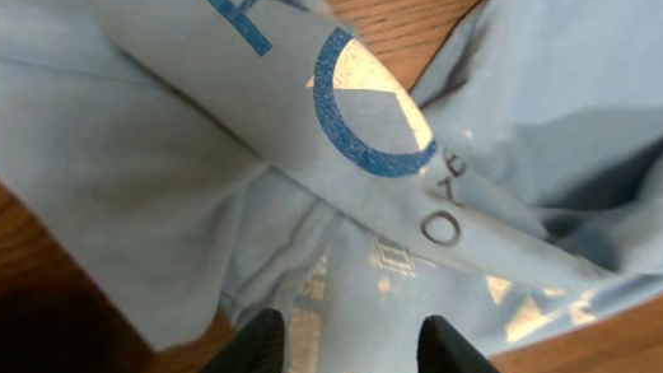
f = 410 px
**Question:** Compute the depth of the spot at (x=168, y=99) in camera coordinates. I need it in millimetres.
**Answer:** 186 millimetres.

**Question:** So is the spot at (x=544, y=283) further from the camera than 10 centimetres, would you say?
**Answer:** Yes.

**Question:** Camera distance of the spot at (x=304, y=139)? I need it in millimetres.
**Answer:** 183 millimetres.

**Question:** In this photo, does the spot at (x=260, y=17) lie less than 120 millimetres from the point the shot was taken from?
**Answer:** No.

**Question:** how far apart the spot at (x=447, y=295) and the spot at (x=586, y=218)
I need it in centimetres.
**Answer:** 8.4 centimetres.

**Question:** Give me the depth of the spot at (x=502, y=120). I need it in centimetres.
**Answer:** 20.3 centimetres.

